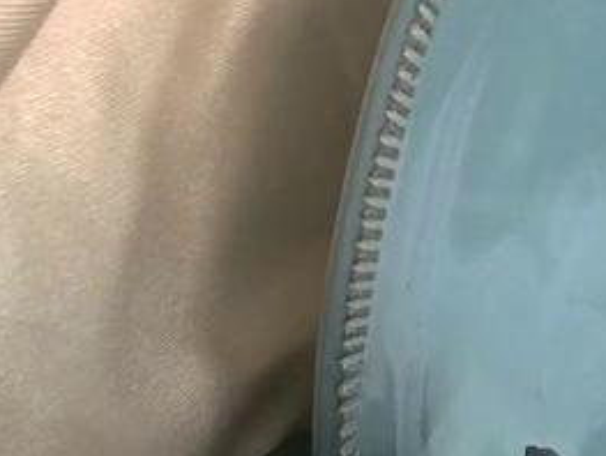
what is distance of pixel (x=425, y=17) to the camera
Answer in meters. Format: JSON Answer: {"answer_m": 0.118}
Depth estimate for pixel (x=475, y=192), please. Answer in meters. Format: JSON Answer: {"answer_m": 0.154}
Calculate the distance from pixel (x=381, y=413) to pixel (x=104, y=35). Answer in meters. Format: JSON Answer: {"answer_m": 0.065}
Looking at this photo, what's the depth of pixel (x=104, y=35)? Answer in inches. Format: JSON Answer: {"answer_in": 4.0}
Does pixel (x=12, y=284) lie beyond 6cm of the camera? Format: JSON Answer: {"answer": true}
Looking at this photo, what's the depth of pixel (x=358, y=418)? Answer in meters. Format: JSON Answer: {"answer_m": 0.124}
